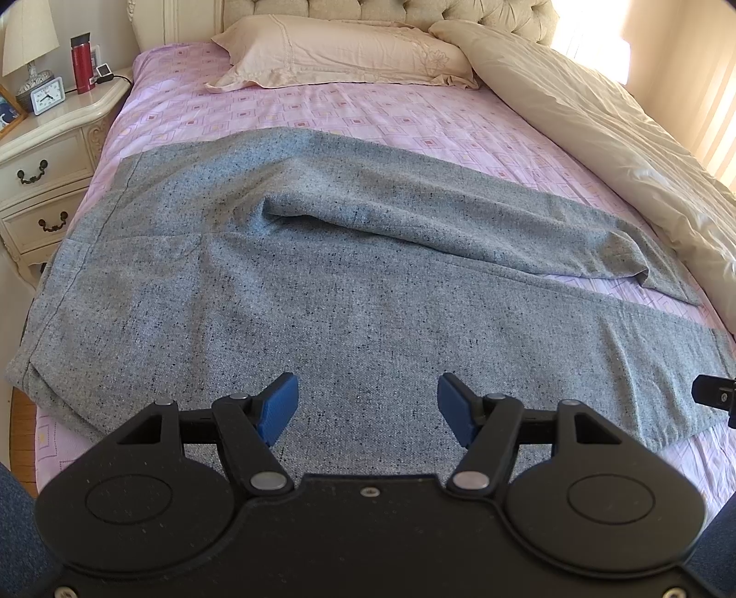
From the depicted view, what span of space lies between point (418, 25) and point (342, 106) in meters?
0.677

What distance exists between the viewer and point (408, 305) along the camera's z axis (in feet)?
0.857

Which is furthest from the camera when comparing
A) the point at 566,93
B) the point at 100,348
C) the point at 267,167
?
the point at 566,93

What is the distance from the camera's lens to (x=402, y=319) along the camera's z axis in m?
0.253

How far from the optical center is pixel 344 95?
1.776ft

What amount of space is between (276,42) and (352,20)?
0.418 m

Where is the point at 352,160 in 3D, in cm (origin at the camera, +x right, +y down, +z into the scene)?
(-2.3, -15.8, 37.6)

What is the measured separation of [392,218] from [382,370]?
0.125 metres

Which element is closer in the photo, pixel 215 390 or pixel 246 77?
pixel 215 390

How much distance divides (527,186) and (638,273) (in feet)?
0.636

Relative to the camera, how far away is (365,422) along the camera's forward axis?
0.672 feet

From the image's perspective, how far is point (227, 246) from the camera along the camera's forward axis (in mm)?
263

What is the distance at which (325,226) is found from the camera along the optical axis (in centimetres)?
28.8

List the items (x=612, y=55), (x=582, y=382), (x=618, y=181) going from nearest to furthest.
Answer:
(x=582, y=382) < (x=618, y=181) < (x=612, y=55)

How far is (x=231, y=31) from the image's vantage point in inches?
25.42

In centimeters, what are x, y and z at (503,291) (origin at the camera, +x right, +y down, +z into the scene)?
(11.2, -0.7, 28.3)

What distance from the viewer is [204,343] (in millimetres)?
213

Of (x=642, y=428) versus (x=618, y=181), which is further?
(x=618, y=181)

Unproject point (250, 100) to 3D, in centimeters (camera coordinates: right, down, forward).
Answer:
(-20.7, -33.6, 49.0)

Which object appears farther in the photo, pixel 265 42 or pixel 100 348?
pixel 265 42

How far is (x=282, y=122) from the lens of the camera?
1.419ft

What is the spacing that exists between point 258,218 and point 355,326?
4.73 inches

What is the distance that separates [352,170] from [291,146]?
0.077m
